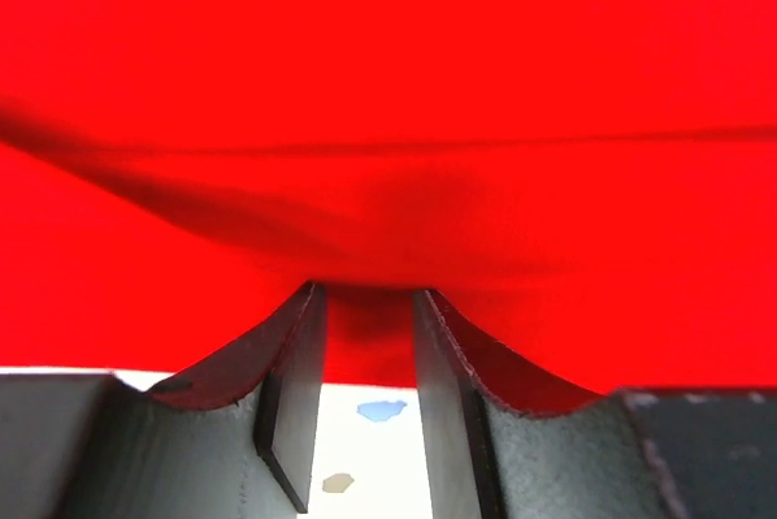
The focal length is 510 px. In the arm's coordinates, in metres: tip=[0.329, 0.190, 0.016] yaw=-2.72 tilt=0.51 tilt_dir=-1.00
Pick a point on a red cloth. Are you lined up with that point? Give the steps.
Red cloth: pixel (509, 111)
Going straight down, the gripper lands at: (369, 279)
Offset right in the image ≈ 0.037 m
Offset up in the image ≈ 0.051 m
Image right, in the arm's axes = (cos(yaw), sin(yaw)) = (cos(-2.72), sin(-2.72)) = (-0.912, -0.409)
Image up, in the arm's axes = (-sin(yaw), cos(yaw)) = (0.409, -0.912)
Move = offset right × image right + offset up × image up = 0.037 × (-0.912, -0.409) + 0.051 × (0.409, -0.912) = (-0.013, -0.062) m
New position = tip + move = (0.329, 0.190) + (-0.013, -0.062) = (0.316, 0.128) m
Length of the move = √((-0.013)² + (-0.062)²) = 0.063 m
Lined up (within 0.02 m)? 0.063 ≥ 0.02, so no
